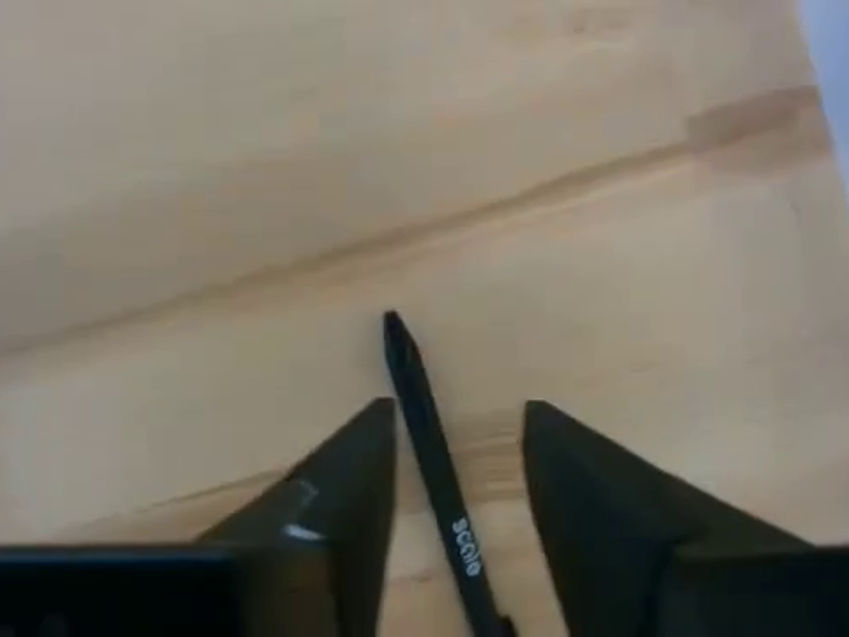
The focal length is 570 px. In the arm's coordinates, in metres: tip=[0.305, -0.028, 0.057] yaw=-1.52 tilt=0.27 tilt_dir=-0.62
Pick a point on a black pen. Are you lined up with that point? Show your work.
Black pen: at (464, 563)
Where the gripper would land: (408, 361)
Error right in the image ≈ 0.018 m
Error up in the image ≈ -0.066 m
Image right, in the arm's axes = (cos(yaw), sin(yaw)) = (cos(-1.52), sin(-1.52)) = (0.051, -0.999)
Image up, in the arm's axes = (-sin(yaw), cos(yaw)) = (0.999, 0.051)
Move = error right × image right + error up × image up = 0.018 × (0.051, -0.999) + (-0.066) × (0.999, 0.051) = (-0.065, -0.021) m
Goal = tip + move = (0.305, -0.028) + (-0.065, -0.021) = (0.240, -0.049) m
Distance to move = √((-0.065)² + (-0.021)²) = 0.068 m
Lined up (within 0.02 m)? 0.068 ≥ 0.02, so no
